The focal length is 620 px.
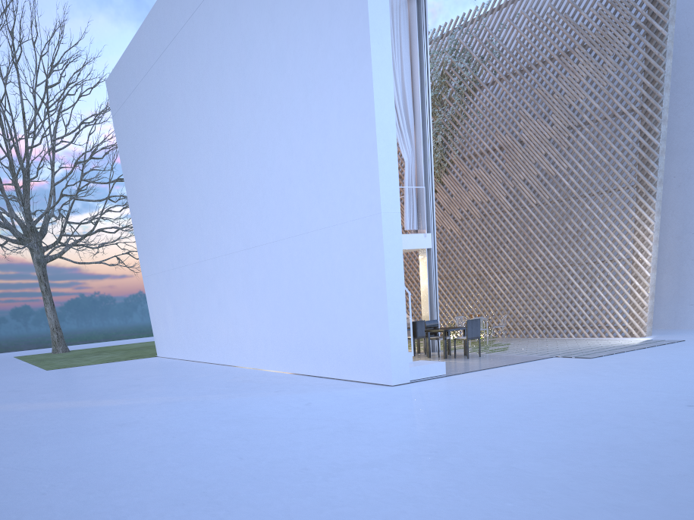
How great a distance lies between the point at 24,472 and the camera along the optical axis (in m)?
3.42

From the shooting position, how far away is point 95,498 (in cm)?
276

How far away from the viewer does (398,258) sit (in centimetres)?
566

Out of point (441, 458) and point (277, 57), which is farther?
point (277, 57)

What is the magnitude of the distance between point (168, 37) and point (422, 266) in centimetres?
417

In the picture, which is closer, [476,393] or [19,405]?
[476,393]

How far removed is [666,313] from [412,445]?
6.65 m

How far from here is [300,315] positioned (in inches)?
273

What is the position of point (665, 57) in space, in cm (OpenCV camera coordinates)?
(341, -200, 801)

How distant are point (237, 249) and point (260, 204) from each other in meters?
0.88

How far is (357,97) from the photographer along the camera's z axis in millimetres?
5835

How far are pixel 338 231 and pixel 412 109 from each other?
2677 millimetres

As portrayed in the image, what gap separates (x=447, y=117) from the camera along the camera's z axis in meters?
10.4

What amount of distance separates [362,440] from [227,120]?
211 inches

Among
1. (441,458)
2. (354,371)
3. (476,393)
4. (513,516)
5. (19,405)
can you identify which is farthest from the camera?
(19,405)

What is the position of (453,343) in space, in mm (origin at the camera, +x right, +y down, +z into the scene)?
(1535, 1115, 9317)

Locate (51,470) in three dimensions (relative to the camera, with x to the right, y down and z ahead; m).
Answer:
(-1.68, 1.11, 3.42)

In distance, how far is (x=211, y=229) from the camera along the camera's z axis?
887 centimetres

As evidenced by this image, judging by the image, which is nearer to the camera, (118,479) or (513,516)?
(513,516)

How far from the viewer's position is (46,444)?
13.8 ft

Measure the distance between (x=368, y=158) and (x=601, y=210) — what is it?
3935mm

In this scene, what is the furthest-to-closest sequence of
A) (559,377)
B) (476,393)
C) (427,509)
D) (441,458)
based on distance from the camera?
1. (559,377)
2. (476,393)
3. (441,458)
4. (427,509)

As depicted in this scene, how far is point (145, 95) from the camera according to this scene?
413 inches
